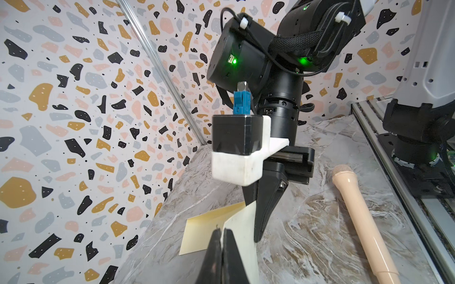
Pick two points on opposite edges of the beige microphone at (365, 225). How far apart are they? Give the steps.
Physical size ≈ 3.4 cm
Opposite edges: (356, 230), (374, 222)
Apparent size = √((374 − 356)² + (230 − 222)²) = 20 px
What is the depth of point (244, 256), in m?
0.139
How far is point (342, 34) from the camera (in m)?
0.165
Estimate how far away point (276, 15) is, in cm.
55.2
